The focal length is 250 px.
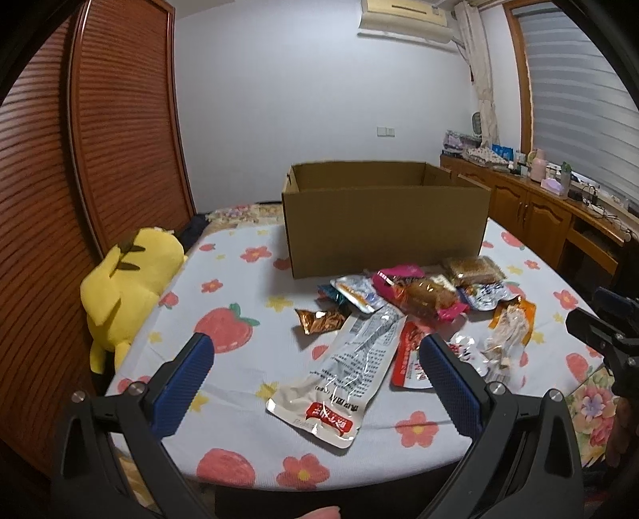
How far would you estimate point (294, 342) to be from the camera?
0.243 metres

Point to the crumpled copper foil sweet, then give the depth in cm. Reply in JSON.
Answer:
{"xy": [322, 319], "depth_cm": 25.0}

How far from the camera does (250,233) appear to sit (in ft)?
1.623

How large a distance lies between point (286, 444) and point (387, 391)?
95mm

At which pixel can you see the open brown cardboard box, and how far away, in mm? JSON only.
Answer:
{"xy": [385, 230], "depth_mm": 309}

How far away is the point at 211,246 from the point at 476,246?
478 millimetres

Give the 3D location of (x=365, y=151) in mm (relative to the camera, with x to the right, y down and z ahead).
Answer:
(440, -1033, 2032)

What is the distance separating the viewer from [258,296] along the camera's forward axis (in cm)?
31.4

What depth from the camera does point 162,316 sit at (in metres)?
0.276

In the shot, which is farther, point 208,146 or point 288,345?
point 208,146

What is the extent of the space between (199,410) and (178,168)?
124.1 centimetres

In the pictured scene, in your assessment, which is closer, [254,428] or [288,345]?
[254,428]

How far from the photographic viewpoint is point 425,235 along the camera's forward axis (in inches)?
12.49

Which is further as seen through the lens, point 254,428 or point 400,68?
point 400,68

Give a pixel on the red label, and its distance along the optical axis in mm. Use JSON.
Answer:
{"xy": [329, 418], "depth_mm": 159}

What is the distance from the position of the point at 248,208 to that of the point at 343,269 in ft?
3.996

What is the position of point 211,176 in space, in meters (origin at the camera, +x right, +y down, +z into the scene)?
(-0.986, -0.823, 2.036)

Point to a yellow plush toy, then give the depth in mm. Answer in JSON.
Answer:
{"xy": [128, 280], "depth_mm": 509}

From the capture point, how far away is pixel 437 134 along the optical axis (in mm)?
1943

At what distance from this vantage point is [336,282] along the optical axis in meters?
0.291

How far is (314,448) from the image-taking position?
145 millimetres
